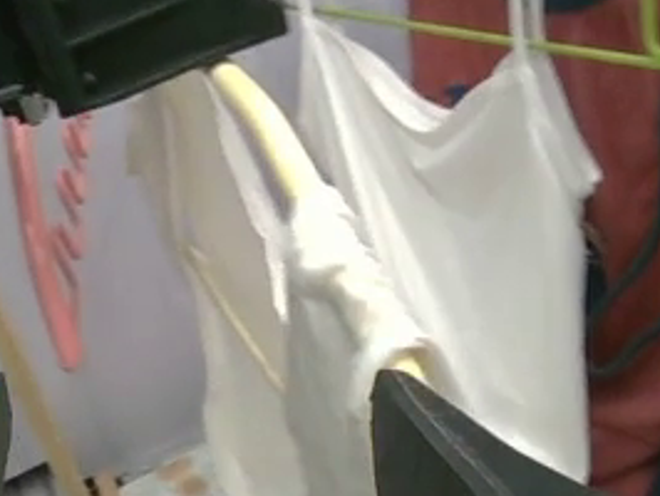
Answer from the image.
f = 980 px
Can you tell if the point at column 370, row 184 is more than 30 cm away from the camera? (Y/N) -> Y
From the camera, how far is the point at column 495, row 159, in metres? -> The depth is 0.564 m.
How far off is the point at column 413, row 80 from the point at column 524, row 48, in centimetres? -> Around 16.1 cm.
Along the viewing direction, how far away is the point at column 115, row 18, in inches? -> Its depth is about 12.5 in.
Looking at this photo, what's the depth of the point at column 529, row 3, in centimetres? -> Depth: 51.8 cm.
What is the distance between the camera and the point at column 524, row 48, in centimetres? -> That's 52.3 cm.
